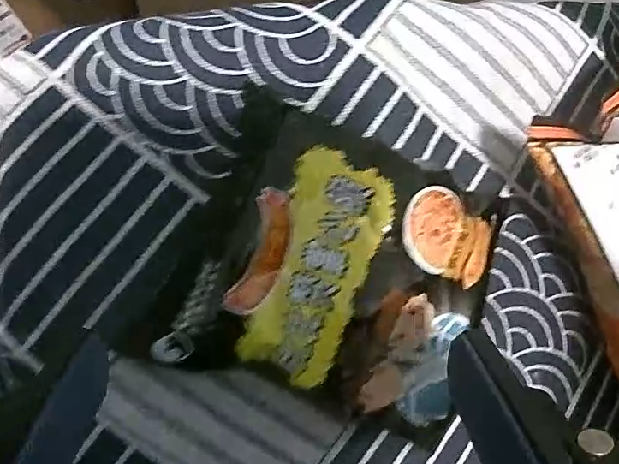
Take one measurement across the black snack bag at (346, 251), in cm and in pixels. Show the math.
Actual size ≈ 7.1 cm
Opposite edges: (287, 382), (392, 150)
Size in pixels = √((392 − 287)² + (382 − 150)²) = 255 px
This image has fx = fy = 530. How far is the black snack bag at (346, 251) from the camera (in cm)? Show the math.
Depth = focal length × actual size ÷ size in pixels = 530 × 7.1 ÷ 255 = 14.8 cm
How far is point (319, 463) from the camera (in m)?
0.148
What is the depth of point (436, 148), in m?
0.177
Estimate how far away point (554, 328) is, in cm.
17.1
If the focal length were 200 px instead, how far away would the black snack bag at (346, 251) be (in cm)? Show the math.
Depth = focal length × actual size ÷ size in pixels = 200 × 7.1 ÷ 255 = 5.6 cm
